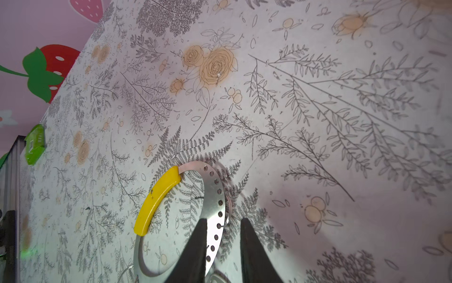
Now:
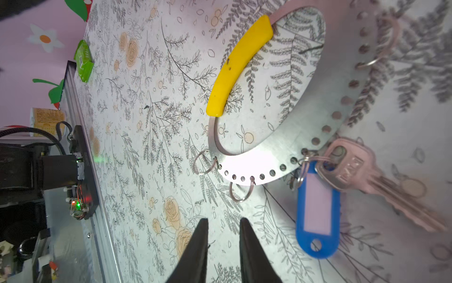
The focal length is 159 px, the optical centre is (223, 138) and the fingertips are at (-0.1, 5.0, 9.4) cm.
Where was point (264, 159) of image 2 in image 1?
out of view
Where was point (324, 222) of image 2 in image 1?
out of view
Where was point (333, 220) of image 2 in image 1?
out of view
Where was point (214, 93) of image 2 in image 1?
[140, 214]
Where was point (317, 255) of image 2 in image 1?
out of view
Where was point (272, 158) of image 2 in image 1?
out of view
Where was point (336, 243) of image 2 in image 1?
out of view
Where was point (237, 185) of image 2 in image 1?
out of view
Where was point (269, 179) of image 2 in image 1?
out of view
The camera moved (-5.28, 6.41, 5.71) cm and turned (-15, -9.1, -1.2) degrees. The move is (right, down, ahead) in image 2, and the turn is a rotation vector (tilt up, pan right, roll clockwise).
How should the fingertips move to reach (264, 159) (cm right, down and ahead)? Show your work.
Same point in image 1: out of view, so can't triangulate
Depth ~ 11.1 cm
Right of the camera = (x - centre x) * depth / focal length = (264 - 223) * 11.1 / 159 = 2.9 cm
Down from the camera = (y - centre y) * depth / focal length = (159 - 138) * 11.1 / 159 = 1.5 cm
From the fingertips = (right, down, depth) - fingertips = (2.9, 1.5, 11.1) - (-0.1, 5.0, 9.4) = (3.0, -3.5, 1.7) cm
Between the fingers? no
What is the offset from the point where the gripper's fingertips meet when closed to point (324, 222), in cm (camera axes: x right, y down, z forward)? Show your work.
Same point in image 1: out of view, so can't triangulate
Depth ~ 8.8 cm
Right of the camera ~ 5.7 cm
Down from the camera ~ 4.4 cm
From the fingertips = (right, down, depth) - fingertips = (5.7, 4.4, 8.8) - (-0.1, 5.0, 9.4) = (5.8, -0.6, -0.6) cm
Between the fingers? no
